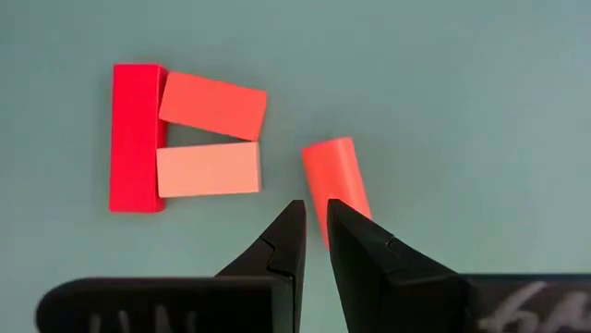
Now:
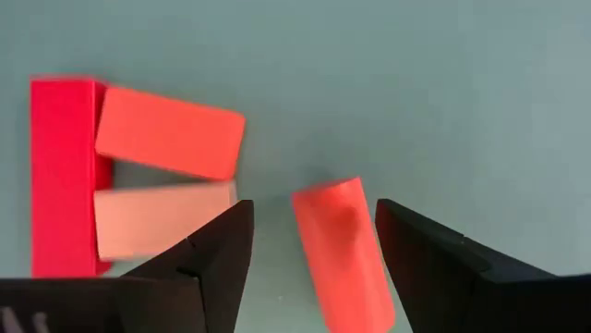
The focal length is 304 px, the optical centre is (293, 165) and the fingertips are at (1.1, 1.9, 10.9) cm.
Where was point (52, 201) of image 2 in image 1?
[126, 154]
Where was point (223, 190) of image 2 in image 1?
[252, 147]
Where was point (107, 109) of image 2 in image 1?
[168, 88]
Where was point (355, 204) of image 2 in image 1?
[346, 157]
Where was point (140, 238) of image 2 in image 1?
[190, 182]
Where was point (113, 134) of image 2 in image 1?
[172, 106]
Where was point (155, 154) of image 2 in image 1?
[203, 120]
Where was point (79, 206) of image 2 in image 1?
[146, 160]
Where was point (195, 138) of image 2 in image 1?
[232, 109]
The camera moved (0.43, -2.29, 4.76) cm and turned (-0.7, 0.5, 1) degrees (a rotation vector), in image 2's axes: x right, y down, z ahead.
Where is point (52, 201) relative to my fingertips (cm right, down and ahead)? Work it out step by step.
In image 1: (126, 154)
Lens distortion: small
Corrected for the turn = (126, 154) rotated by (0.7, -0.5, -1) degrees = (122, 153)
Disparity in x = 122 - 52 = 70 px
Pixels from centre = 122 - 293 = -171 px
Depth = (focal length * move right - pixels from centre * move ahead) / disparity = (304 * 0.43 - (-171) * 4.76) / 70 = (130.72 - (-813.96)) / 70 = 944.68 / 70 = 13.5 cm
Right of the camera ≈ -10.9 cm
Down from the camera ≈ 1.6 cm
Offset = (right, down, depth) - fingertips = (-10.9, 1.6, 13.5) - (1.1, 1.9, 10.9) = (-12.0, -0.3, 2.6) cm
Would closing now pinch that exact spot? no
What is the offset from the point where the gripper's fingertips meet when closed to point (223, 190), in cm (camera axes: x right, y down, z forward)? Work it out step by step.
In image 1: (252, 147)
Lens distortion: small
Corrected for the turn = (252, 147) rotated by (0.7, -0.5, -1) degrees = (249, 144)
Disparity in y = 144 - 190 = -46 px
Pixels from centre = 144 - 165 = -21 px
Depth = (focal length * move down - pixels from centre * move ahead) / disparity = (304 * (-2.29) - (-21) * 4.76) / (-46) = (-696.16 - (-99.96)) / (-46) = -596.2 / (-46) = 13.0 cm
Right of the camera = (x - centre x) * depth / focal length = (223 - 293) * 13.0 / 304 = -3.0 cm
Down from the camera = (y - centre y) * depth / focal length = (190 - 165) * 13.0 / 304 = 1.1 cm
Offset = (right, down, depth) - fingertips = (-3.0, 1.1, 13.0) - (1.1, 1.9, 10.9) = (-4.1, -0.8, 2.1) cm
Would closing now pinch that exact spot? no
